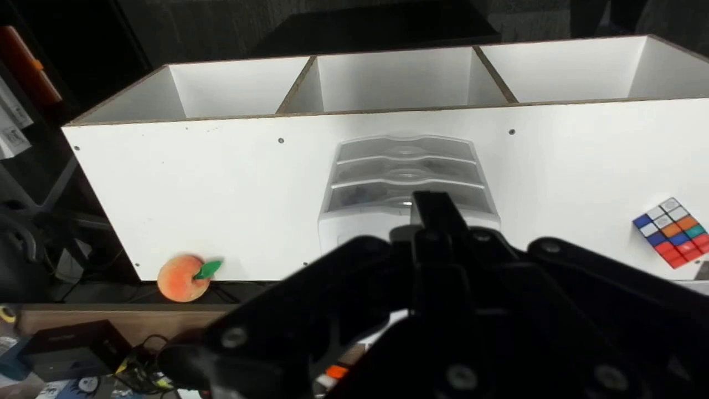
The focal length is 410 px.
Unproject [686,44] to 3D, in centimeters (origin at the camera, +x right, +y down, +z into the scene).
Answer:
(96.2, -45.6, 118.4)

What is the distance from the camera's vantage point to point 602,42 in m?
0.729

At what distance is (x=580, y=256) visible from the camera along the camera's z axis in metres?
0.115

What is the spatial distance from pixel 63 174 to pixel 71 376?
62.2cm

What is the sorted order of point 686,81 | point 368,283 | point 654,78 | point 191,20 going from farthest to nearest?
point 191,20 → point 654,78 → point 686,81 → point 368,283

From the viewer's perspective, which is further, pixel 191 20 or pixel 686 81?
pixel 191 20

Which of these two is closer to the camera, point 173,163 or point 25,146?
point 173,163

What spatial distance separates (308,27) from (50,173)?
3.257 ft

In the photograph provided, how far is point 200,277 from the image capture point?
0.646 meters

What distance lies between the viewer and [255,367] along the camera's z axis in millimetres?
83

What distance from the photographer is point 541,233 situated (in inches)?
23.58

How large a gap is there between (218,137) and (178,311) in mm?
513

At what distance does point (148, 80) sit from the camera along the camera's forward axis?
2.418 ft

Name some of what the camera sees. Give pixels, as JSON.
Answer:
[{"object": "top drawer", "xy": [369, 151]}]

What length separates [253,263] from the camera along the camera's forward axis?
0.678m

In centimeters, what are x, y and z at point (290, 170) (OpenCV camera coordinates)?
(-9.2, -4.3, 57.0)

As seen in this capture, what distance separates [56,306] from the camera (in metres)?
0.953

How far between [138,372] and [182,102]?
629mm
